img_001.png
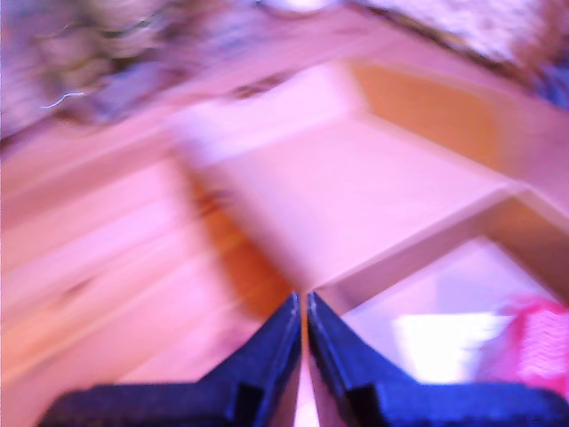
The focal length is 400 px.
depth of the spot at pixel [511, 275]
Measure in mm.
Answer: around 329 mm
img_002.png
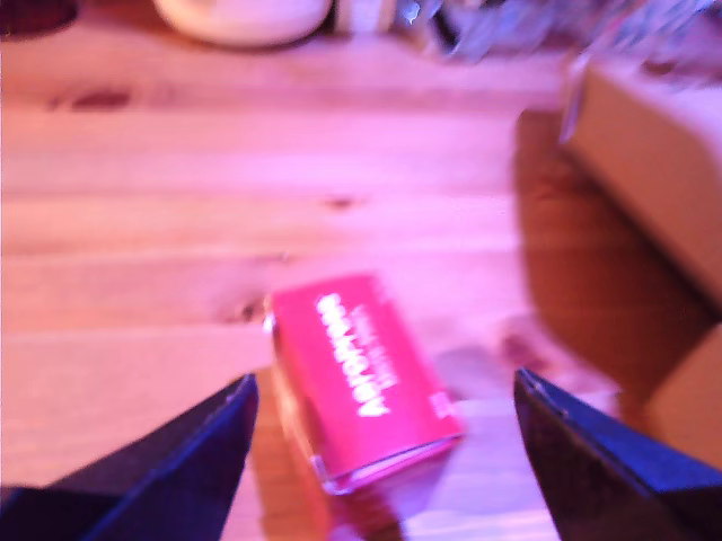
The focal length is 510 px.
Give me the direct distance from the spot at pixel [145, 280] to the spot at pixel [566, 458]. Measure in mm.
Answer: around 211 mm
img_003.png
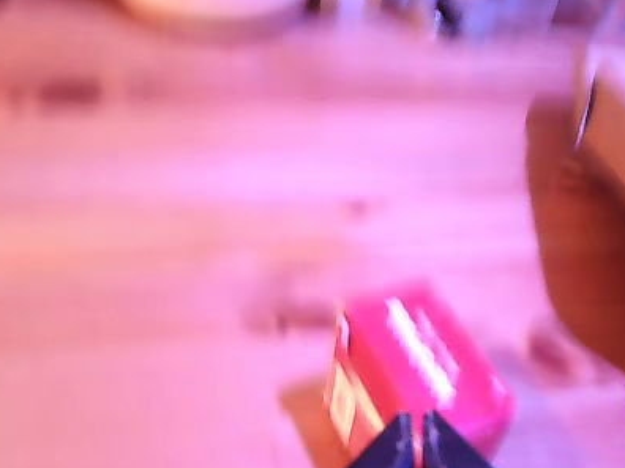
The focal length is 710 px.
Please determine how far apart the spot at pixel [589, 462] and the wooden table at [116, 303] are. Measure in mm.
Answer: around 234 mm
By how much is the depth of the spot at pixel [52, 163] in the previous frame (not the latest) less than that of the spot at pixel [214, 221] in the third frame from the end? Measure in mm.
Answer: 65 mm
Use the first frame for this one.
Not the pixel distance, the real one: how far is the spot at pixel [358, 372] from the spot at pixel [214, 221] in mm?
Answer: around 298 mm
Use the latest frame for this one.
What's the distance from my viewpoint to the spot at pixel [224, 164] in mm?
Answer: around 440 mm
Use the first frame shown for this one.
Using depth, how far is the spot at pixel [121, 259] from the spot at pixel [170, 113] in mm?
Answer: around 202 mm
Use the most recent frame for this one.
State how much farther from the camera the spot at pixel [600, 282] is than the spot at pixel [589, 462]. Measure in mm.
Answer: around 83 mm
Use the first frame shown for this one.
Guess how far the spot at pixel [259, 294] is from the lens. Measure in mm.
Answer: around 318 mm
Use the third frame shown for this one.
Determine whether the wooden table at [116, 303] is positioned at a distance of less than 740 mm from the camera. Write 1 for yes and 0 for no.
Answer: 1
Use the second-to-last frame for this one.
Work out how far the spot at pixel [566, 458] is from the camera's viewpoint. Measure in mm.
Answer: around 98 mm
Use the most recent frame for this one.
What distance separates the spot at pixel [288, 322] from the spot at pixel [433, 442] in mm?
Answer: around 245 mm
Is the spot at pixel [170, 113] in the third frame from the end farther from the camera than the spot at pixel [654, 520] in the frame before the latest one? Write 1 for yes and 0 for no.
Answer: 1
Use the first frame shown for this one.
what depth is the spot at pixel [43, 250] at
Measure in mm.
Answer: around 341 mm
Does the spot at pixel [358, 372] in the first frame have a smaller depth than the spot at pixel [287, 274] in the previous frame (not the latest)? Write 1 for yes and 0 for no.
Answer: 1
